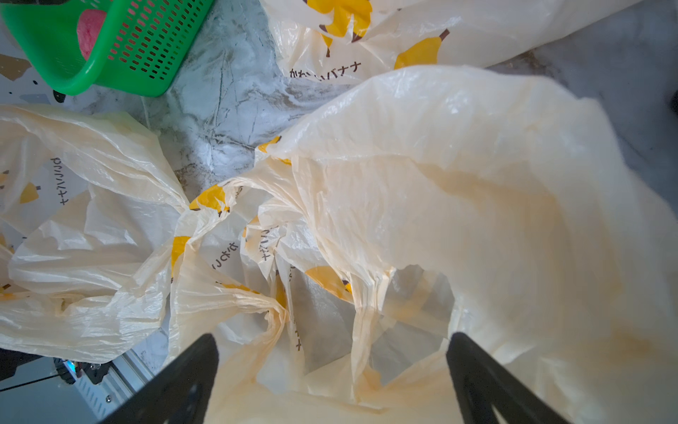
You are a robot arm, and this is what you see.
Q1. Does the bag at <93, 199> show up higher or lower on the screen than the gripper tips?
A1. Higher.

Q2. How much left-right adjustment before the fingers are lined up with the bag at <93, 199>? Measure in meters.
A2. Left by 0.31m.

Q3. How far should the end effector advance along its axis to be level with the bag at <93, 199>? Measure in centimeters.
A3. Roughly 21cm.

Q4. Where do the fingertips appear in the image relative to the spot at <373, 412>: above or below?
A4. Above.

